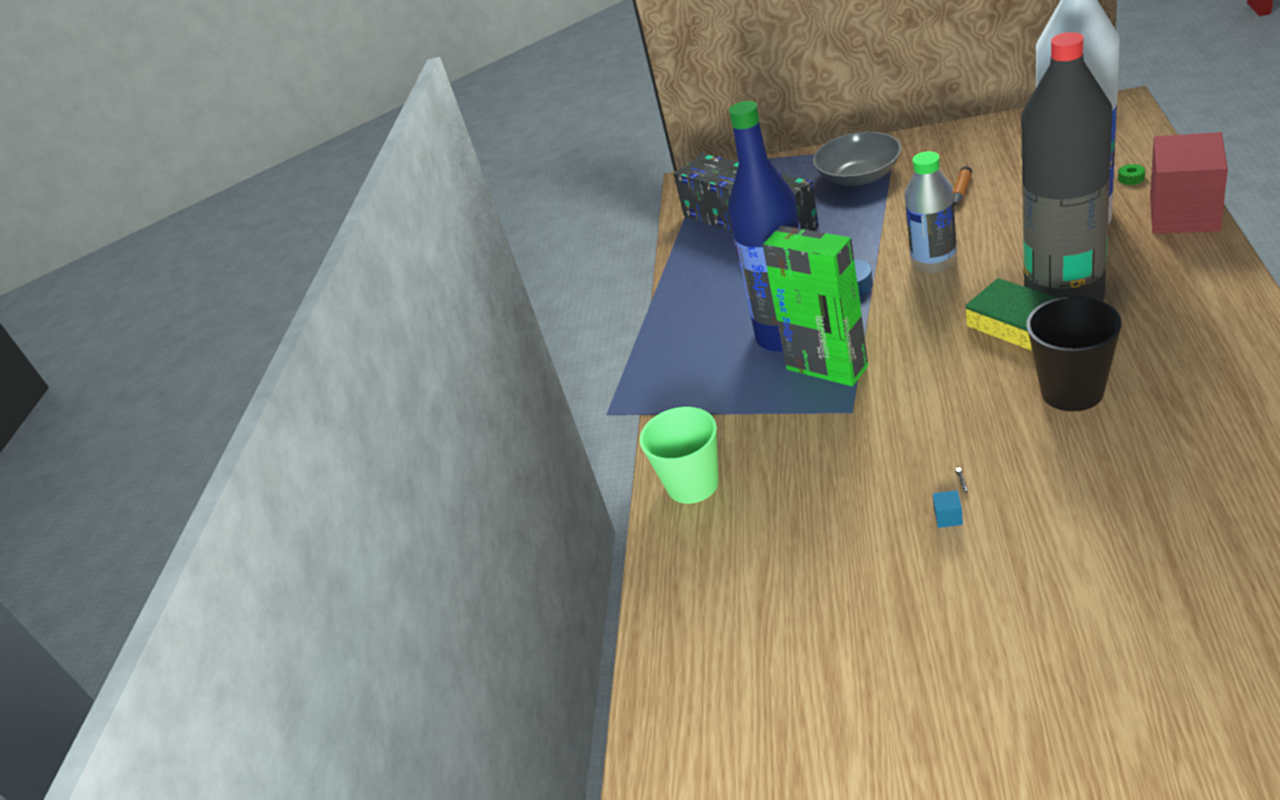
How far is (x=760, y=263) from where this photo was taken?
122.6cm

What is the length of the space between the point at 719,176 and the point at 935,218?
1.103 ft

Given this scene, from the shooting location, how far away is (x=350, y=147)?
419.8 centimetres

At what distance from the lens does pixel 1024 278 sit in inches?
49.34

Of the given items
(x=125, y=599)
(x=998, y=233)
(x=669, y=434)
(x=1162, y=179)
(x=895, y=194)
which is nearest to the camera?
(x=669, y=434)

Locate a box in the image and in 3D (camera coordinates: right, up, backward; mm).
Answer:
(817, 303), at (192, 104, -1173)

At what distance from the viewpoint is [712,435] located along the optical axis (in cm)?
110.8

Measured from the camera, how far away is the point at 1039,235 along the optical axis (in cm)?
118.2

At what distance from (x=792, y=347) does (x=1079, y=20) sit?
0.47m

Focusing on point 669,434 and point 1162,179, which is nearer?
point 669,434

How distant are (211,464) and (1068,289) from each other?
89.96 inches

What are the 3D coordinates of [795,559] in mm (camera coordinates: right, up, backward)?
(151, -155, -1057)

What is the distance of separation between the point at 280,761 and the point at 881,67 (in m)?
1.40

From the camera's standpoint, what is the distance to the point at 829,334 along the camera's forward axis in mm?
1193

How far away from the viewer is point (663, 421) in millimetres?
1156

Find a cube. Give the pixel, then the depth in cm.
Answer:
(947, 509), 102.9 cm

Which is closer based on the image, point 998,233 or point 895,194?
point 998,233

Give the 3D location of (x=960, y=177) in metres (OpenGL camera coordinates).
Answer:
(0.435, 0.302, -1.474)

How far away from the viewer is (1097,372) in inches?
42.42
